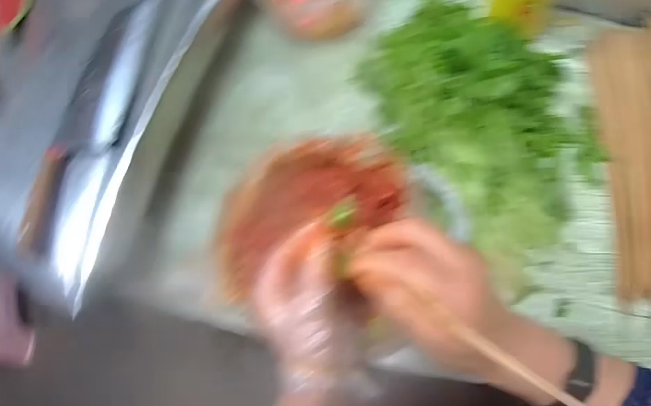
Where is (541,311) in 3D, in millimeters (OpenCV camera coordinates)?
(214, 115, 381)

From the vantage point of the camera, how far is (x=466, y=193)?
416 mm

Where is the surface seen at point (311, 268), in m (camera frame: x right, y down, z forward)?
(-0.011, 0.047, 0.301)

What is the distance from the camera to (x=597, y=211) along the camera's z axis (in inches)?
16.01

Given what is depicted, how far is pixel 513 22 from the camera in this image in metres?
0.45

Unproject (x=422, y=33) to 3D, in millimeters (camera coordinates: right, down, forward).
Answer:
(114, -209, 484)

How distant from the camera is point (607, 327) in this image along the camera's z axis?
0.36 m

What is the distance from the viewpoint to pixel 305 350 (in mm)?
298

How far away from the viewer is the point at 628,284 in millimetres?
368

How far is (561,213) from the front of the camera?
40.8cm

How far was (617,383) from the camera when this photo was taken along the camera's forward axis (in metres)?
0.25

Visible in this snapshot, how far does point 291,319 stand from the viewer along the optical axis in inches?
11.92
